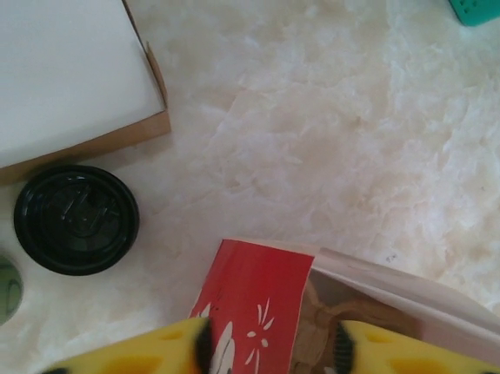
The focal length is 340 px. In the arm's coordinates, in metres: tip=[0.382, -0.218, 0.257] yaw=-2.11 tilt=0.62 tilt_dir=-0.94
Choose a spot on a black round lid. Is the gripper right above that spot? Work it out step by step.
Black round lid: at (76, 219)
Spot straight below the gripper: (207, 274)
Offset right in the image ≈ -0.110 m
Offset up in the image ≈ 0.048 m
Image right, in the arm's axes = (cos(yaw), sin(yaw)) = (cos(-2.11), sin(-2.11)) = (-0.513, -0.858)
Image up, in the arm's axes = (-sin(yaw), cos(yaw)) = (0.858, -0.513)
Move = offset right · image right + offset up · image up = -0.110 · (-0.513, -0.858) + 0.048 · (0.858, -0.513) = (0.098, 0.070) m
New position = tip + move = (0.382, -0.218) + (0.098, 0.070) = (0.480, -0.148) m
Distance to move = √(0.098² + 0.070²) = 0.120 m
Lined up (within 0.02 m)? 0.120 ≥ 0.02, so no
